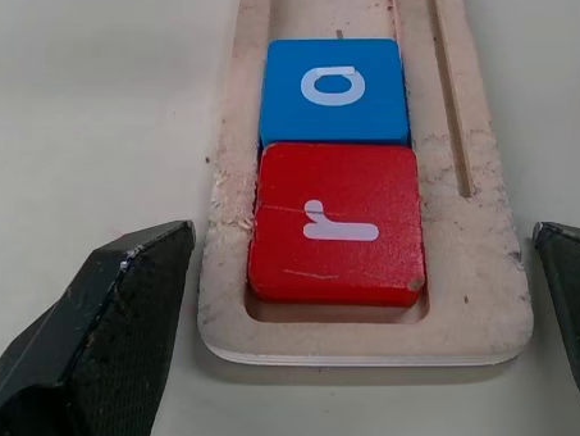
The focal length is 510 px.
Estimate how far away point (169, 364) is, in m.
0.087
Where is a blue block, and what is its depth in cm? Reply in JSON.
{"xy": [332, 89], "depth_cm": 10.6}
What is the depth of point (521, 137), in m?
0.110
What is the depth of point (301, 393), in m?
0.084
